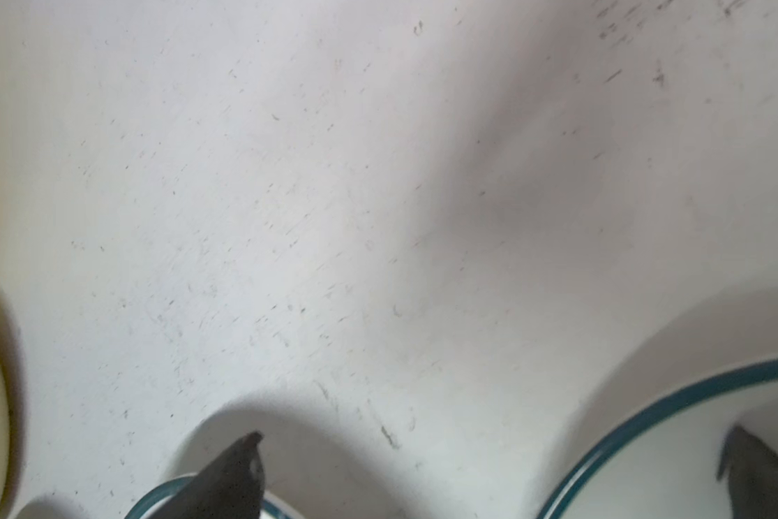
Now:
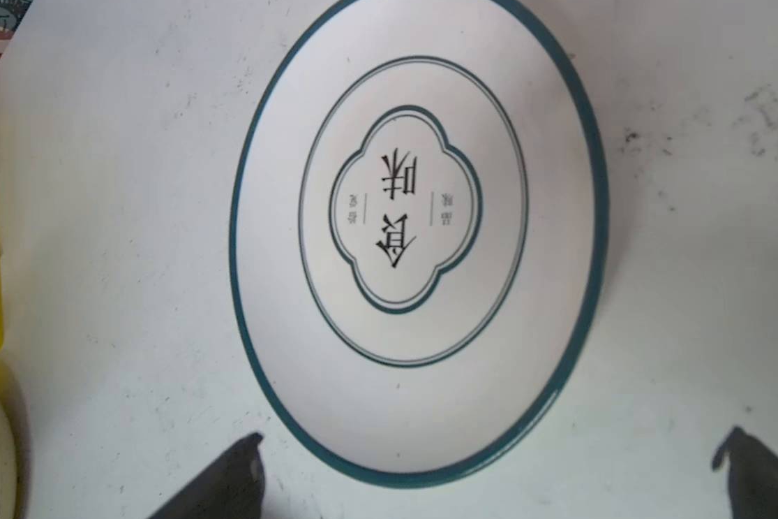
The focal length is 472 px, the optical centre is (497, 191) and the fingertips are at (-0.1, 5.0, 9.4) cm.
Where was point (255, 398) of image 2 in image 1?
[283, 287]
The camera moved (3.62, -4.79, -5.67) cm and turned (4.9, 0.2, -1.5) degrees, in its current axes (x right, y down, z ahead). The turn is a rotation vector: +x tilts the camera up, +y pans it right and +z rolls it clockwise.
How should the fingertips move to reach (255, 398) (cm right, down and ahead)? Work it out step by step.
In image 1: (283, 287)
Lens distortion: small, but non-square pixels can throw off triangulation
Estimated depth ≈ 22.9 cm
Right of the camera ≈ -11.8 cm
Down from the camera ≈ 9.4 cm
Offset = (right, down, depth) − fingertips = (-11.8, 9.4, 22.9) − (-0.1, 5.0, 9.4) = (-11.7, 4.4, 13.5) cm
Would closing now pinch that exact spot? no
